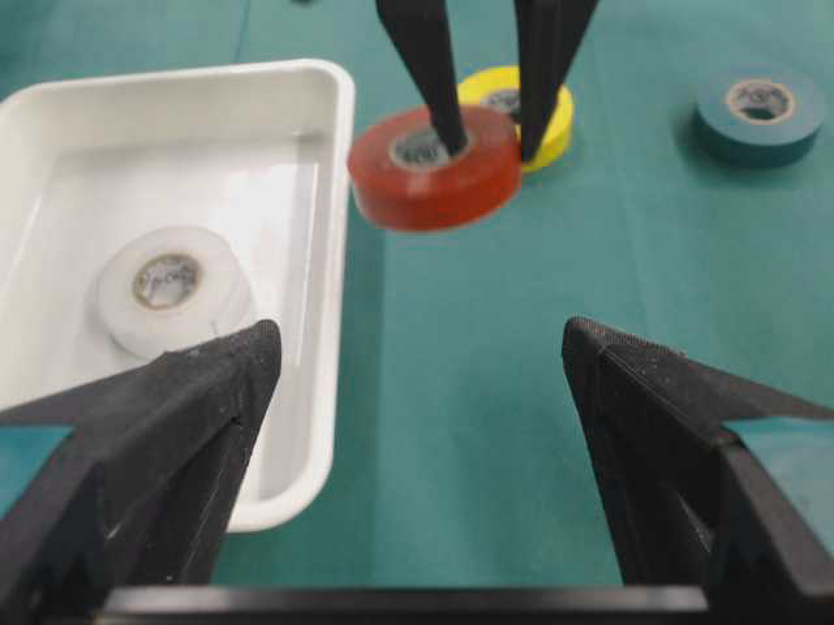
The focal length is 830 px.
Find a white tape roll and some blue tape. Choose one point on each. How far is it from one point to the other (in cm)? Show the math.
White tape roll: pixel (175, 292), depth ≈ 44.4 cm
Blue tape: pixel (760, 116), depth ≈ 48.6 cm
Difference in the image plane ≈ 34.8 cm
Depth difference = 48.6 - 44.4 = 4.2 cm
Straight-line distance = √(difference in the image plane² + depth difference²) = √(34.8² + 4.2²) = 35.1 cm
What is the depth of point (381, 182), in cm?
22.5
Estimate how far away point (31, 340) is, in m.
0.449
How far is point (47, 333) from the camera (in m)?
0.451
